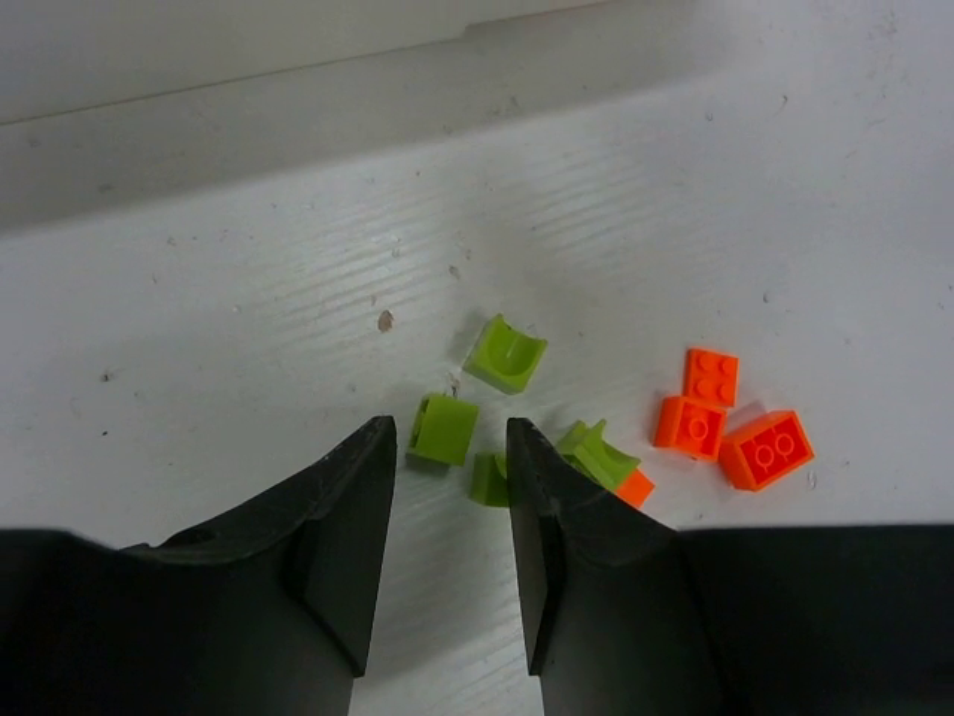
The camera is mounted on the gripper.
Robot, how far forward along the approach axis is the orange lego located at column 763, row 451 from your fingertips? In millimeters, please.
Still 6 millimeters.

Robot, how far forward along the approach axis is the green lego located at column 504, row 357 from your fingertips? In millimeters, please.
Still 18 millimeters.

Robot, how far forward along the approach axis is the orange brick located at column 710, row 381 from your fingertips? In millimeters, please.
Still 26 millimeters.

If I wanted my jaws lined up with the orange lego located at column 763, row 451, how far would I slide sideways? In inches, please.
3.5 inches to the right.

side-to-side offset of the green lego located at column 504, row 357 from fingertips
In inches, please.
Should be 0.5 inches to the right.

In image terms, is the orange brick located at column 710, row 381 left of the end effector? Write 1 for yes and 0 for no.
0

